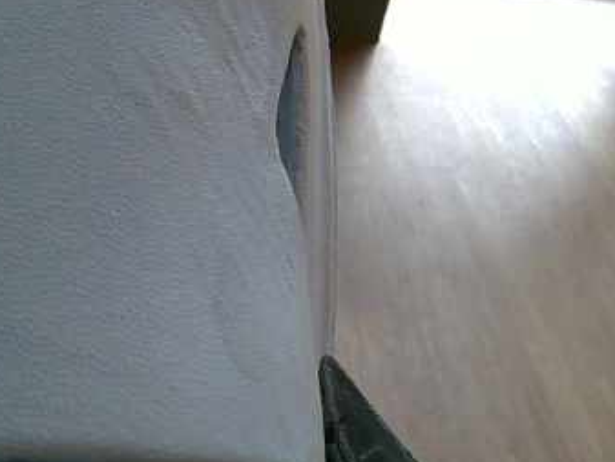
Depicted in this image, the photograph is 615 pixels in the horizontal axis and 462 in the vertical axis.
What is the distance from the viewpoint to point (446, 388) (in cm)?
66.8

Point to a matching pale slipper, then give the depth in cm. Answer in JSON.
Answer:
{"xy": [2, 156], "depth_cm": 6.7}

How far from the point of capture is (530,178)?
0.94 meters

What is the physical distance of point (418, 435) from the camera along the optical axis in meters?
0.61

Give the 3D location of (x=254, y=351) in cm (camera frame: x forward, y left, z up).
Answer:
(7.2, 0.5, -1.2)

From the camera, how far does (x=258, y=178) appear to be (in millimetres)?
78

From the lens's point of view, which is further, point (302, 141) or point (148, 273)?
point (302, 141)

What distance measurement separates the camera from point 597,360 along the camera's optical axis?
73.4 cm

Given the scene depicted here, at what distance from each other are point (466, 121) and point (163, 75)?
96.2 centimetres

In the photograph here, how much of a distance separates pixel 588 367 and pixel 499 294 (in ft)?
0.35

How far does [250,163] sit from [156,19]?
0.02 meters

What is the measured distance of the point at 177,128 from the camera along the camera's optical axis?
73 millimetres

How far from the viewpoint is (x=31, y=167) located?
6.7 centimetres

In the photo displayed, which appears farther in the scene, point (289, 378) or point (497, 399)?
point (497, 399)

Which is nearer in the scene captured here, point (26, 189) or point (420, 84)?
point (26, 189)

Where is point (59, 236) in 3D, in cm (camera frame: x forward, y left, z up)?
(6.6, 2.3, 0.0)

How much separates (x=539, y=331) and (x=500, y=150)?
0.986 feet

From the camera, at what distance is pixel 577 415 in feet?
2.23
